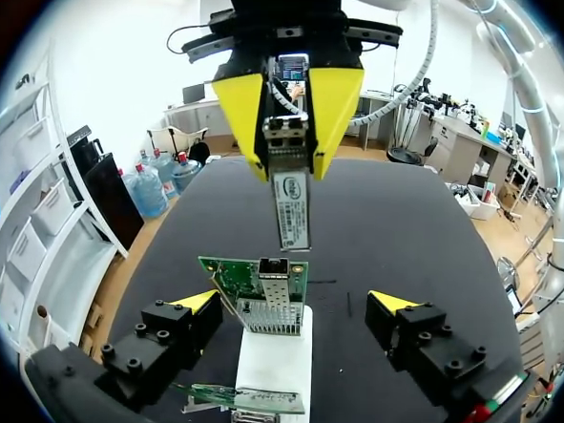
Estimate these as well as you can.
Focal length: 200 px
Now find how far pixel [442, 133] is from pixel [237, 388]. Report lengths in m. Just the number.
2.090

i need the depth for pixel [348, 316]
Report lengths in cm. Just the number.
21.2

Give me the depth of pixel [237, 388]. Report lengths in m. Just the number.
0.142

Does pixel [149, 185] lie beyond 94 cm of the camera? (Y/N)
Y

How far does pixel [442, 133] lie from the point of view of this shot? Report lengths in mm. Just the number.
1289

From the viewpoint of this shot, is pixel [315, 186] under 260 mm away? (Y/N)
N

